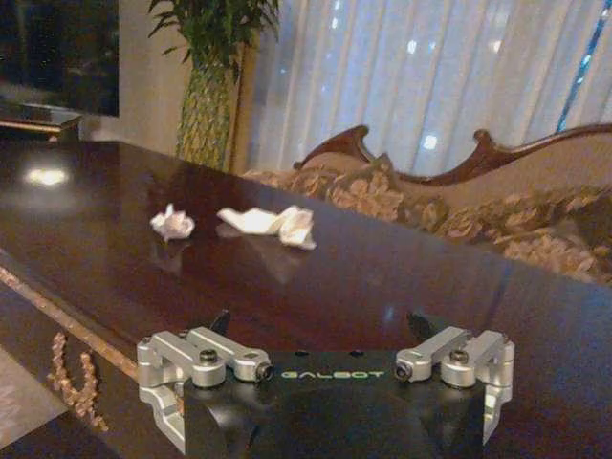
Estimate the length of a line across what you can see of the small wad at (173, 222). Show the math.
Real size: about 3.5 cm
Opposite edges: (161, 236), (184, 212)
Size in the image = sqrt((184 - 161)^2 + (236 - 212)^2) = 33 px
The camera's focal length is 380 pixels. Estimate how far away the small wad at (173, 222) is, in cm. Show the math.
Depth = focal length * real size / size in the image = 380 * 3.5 / 33 = 40.3 cm
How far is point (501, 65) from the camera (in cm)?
207.5
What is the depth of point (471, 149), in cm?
225.5
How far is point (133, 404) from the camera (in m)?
0.282
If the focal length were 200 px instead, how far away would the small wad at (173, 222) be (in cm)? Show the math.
Depth = focal length * real size / size in the image = 200 * 3.5 / 33 = 21.2 cm
